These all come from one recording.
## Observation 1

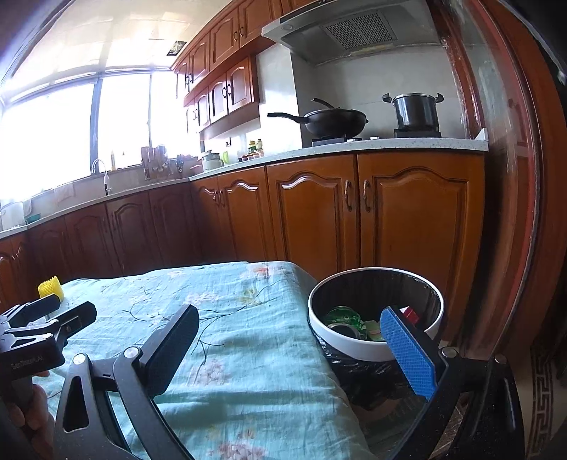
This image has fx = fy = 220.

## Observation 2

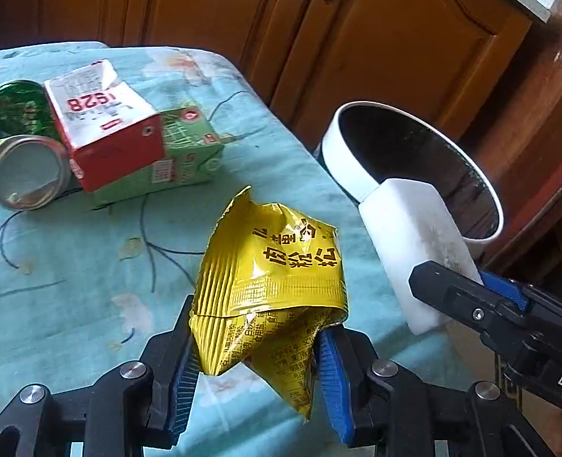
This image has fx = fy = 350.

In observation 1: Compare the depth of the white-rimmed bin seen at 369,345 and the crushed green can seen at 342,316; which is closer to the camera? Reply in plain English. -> The closer one is the white-rimmed bin.
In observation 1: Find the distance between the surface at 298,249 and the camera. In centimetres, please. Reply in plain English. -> About 99.9cm.
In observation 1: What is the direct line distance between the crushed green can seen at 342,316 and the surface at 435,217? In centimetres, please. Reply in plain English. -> Just about 49.1cm.
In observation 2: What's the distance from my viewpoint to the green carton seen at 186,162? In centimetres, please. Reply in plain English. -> The green carton seen at 186,162 sits about 21.4cm away.
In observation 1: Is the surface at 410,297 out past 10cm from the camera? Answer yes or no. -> yes
